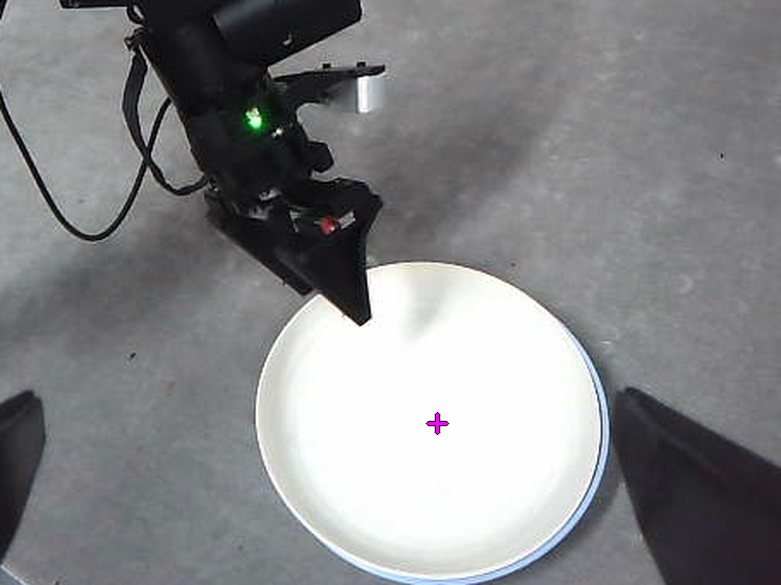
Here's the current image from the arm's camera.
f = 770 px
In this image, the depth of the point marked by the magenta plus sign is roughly 0.48 metres.
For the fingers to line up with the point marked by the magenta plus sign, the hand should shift 0.07 metres to the right.
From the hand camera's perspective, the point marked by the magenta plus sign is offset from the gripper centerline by 0.22 metres down.
